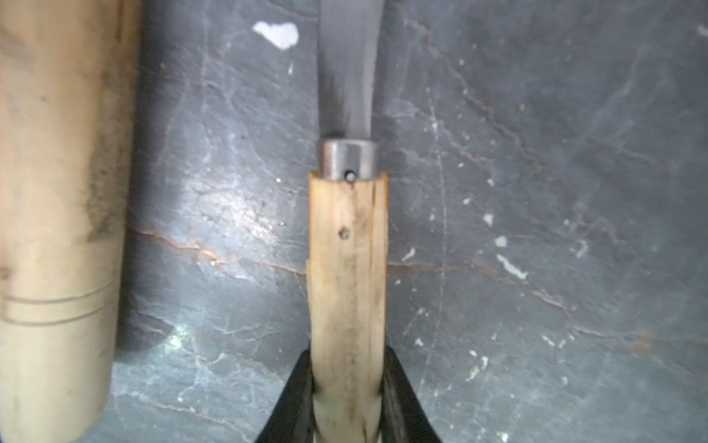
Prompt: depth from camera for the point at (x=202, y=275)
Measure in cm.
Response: It's 8.6 cm away.

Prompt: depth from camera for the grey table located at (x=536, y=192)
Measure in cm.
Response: It's 7.7 cm away.

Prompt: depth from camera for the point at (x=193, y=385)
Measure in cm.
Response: It's 10.1 cm away.

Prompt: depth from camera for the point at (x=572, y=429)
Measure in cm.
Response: It's 10.8 cm away.

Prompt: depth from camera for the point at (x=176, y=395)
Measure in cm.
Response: It's 10.3 cm away.

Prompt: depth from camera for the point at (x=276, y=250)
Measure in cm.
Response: It's 8.3 cm away.

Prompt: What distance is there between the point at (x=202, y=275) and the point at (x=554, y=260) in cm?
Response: It comes to 12.1 cm.

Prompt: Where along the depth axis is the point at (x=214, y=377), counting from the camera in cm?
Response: About 10.0 cm from the camera.

